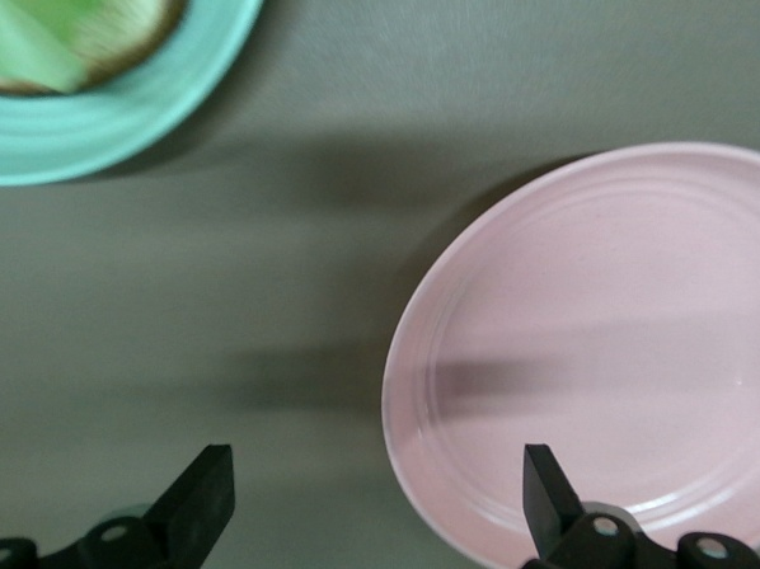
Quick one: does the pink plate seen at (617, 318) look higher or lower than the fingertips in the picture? In the picture, the pink plate seen at (617, 318) appears higher than the fingertips.
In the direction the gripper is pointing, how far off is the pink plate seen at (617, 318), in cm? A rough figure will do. 4 cm ahead.
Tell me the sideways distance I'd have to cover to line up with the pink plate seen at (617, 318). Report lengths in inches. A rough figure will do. I'd say 4 in right.
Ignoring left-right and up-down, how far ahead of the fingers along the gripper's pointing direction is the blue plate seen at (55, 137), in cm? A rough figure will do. 1 cm forward.
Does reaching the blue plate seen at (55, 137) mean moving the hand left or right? Hmm, left.
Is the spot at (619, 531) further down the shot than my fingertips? Yes.
